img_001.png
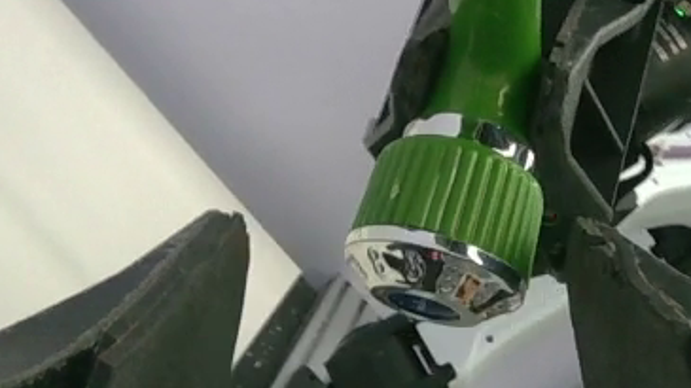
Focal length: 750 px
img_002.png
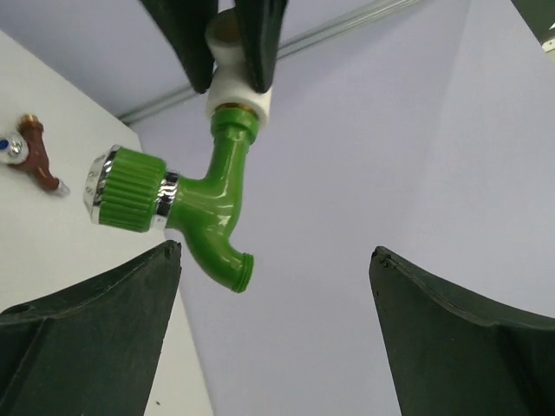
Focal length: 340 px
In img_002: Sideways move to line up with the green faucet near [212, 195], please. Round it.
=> It comes to 3 centimeters left.
